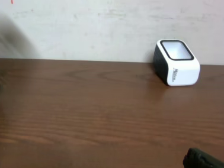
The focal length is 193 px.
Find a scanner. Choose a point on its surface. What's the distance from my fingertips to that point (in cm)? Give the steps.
Where the fingertips would meet: pixel (87, 159), depth ≈ 9.5 cm
Scanner: pixel (176, 64), depth ≈ 46.2 cm
Forward = object depth - fingertip depth = 46.2 - 9.5 = 36.7 cm
Right of the fingertips ≈ 21.1 cm
Down from the fingertips ≈ -10.0 cm
Total distance = √(forward² + right² + down²) = √(36.7² + 21.1² + (-10.0)²) = 43.5 cm
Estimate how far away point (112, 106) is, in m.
0.412
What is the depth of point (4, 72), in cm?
52.5
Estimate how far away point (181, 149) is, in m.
0.319
